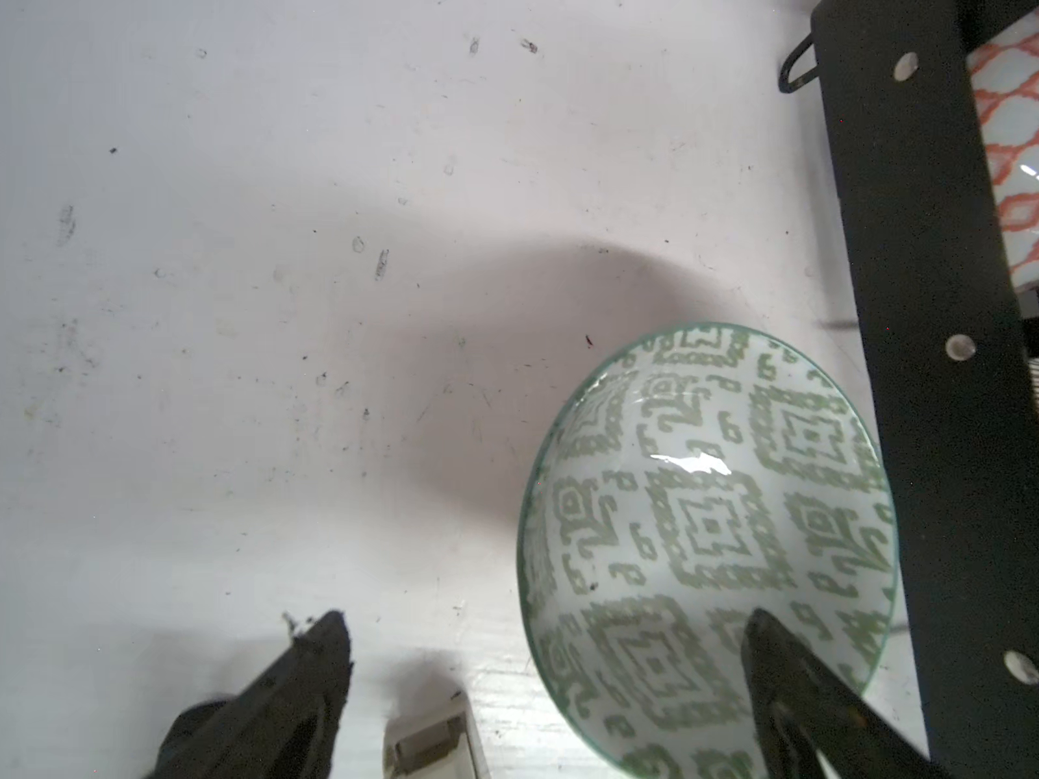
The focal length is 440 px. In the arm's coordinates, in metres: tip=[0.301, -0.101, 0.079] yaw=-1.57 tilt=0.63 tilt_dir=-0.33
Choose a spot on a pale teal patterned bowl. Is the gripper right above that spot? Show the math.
Pale teal patterned bowl: at (708, 504)
Spot straight below the gripper: (527, 610)
Offset right in the image ≈ 0.081 m
Offset up in the image ≈ 0.015 m
Image right, in the arm's axes = (cos(yaw), sin(yaw)) = (cos(-1.57), sin(-1.57)) = (0.001, -1.000)
Image up, in the arm's axes = (-sin(yaw), cos(yaw)) = (1.000, 0.001)
Move = offset right · image right + offset up · image up = 0.081 · (0.001, -1.000) + 0.015 · (1.000, 0.001) = (0.015, -0.081) m
New position = tip + move = (0.301, -0.101) + (0.015, -0.081) = (0.316, -0.182) m
Distance to move = √(0.015² + (-0.081)²) = 0.082 m
Lined up (within 0.02 m)? 0.082 ≥ 0.02, so no
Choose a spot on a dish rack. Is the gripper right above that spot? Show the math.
Dish rack: at (1007, 582)
Spot straight below the gripper: (527, 610)
Offset right in the image ≈ 0.149 m
Offset up in the image ≈ -0.002 m
Image right, in the arm's axes = (cos(yaw), sin(yaw)) = (cos(-1.57), sin(-1.57)) = (0.001, -1.000)
Image up, in the arm's axes = (-sin(yaw), cos(yaw)) = (1.000, 0.001)
Move = offset right · image right + offset up · image up = 0.149 · (0.001, -1.000) + (-0.002) · (1.000, 0.001) = (-0.002, -0.149) m
New position = tip + move = (0.301, -0.101) + (-0.002, -0.149) = (0.299, -0.250) m
Distance to move = √((-0.002)² + (-0.149)²) = 0.149 m
Lined up (within 0.02 m)? 0.149 ≥ 0.02, so no
